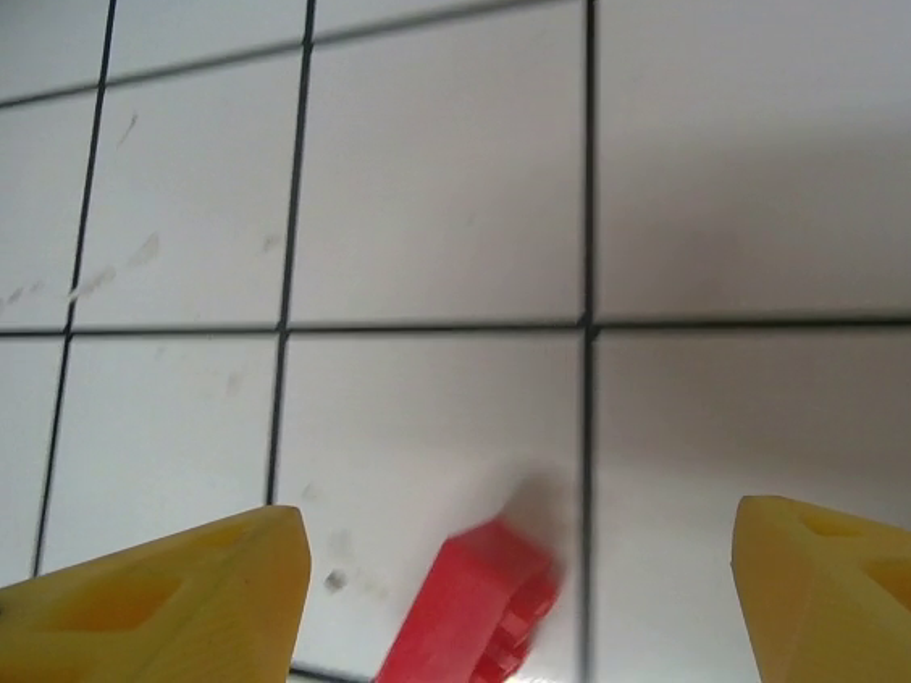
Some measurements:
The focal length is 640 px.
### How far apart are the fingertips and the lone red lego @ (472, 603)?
approx. 2.2in

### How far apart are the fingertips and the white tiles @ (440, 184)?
approx. 4.9in

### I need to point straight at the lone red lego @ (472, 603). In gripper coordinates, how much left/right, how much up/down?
left 0.4in and down 1.9in

